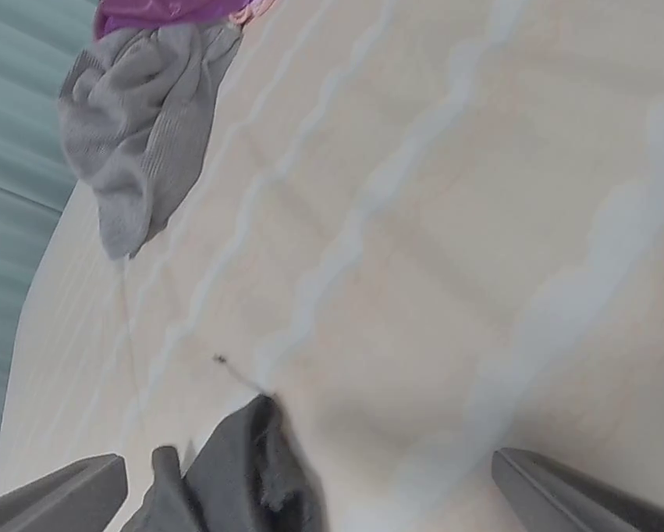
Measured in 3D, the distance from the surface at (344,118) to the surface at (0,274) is 1.96 m.
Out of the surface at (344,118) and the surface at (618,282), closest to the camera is the surface at (618,282).
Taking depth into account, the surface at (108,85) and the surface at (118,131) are 0.04 m apart.
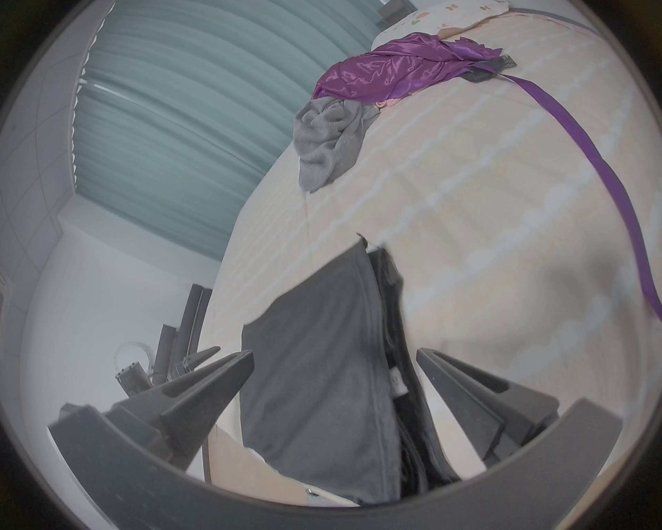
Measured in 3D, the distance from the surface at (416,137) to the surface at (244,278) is 0.53 m.
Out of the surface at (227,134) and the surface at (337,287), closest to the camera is the surface at (337,287).
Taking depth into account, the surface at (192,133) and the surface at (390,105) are 1.71 m apart.
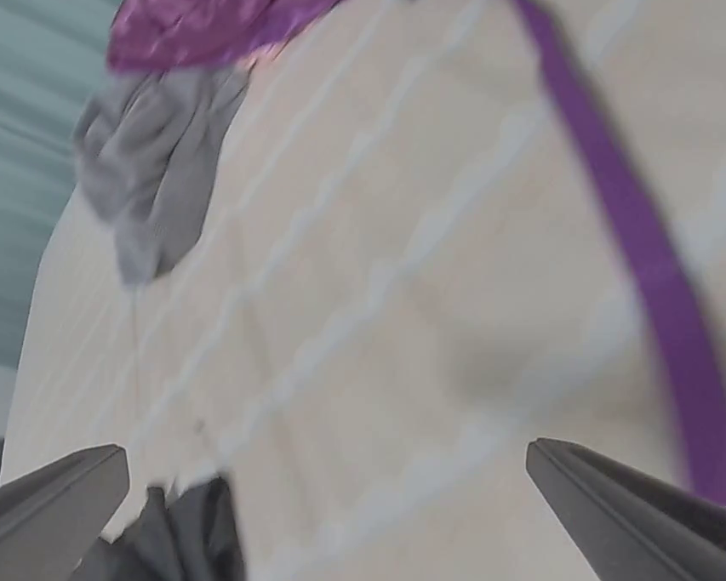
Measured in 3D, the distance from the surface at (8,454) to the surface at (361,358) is 1.14 m.
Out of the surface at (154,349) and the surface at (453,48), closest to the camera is the surface at (453,48).
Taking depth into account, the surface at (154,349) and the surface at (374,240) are 0.24 m apart.
